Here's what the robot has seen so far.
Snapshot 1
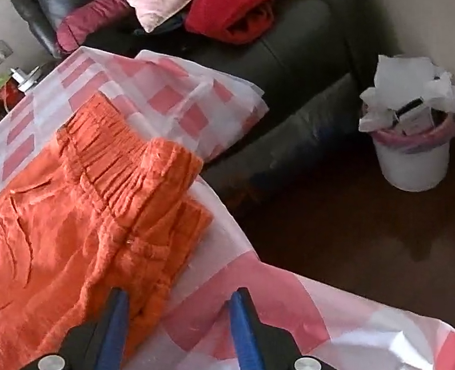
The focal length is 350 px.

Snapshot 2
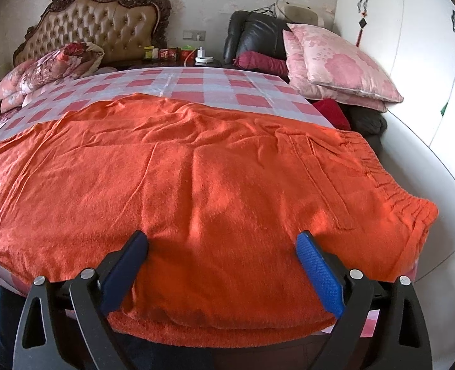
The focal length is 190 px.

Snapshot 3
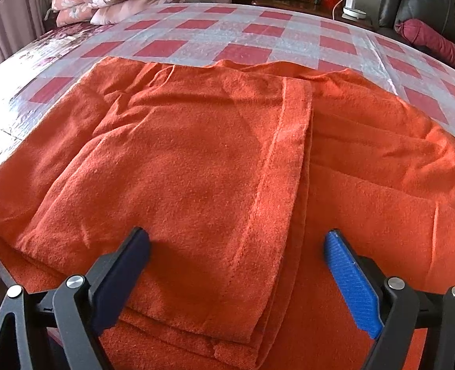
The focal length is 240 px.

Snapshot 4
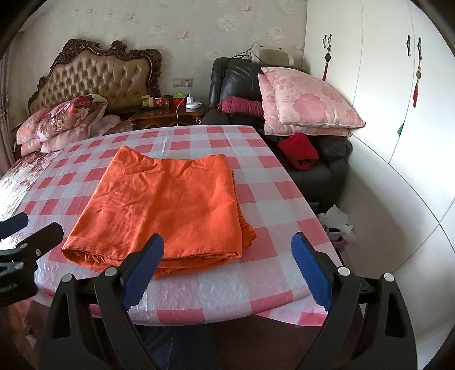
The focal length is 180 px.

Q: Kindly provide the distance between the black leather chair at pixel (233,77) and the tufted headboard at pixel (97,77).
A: 133.2 cm.
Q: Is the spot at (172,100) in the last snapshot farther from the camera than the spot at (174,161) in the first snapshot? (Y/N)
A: Y.
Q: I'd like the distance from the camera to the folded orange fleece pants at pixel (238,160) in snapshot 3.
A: 14.1 cm.
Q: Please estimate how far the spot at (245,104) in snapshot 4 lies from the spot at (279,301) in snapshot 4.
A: 106.9 cm.
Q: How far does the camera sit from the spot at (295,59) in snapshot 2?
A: 77.3 cm.
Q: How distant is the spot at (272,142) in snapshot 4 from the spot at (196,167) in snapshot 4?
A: 69.2 cm.
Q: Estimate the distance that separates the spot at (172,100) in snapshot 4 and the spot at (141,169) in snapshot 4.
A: 117.2 cm.
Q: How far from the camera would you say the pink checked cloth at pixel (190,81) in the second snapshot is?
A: 36.8 cm.
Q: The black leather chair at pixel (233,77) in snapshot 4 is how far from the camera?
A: 107.8 cm.
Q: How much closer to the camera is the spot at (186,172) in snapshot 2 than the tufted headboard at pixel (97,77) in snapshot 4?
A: 92.6 cm.
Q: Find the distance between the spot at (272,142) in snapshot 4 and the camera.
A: 90.8 cm.
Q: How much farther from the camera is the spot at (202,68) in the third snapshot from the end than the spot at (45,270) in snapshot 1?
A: 31.9 cm.
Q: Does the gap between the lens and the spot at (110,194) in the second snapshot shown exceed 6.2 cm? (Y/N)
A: Y.
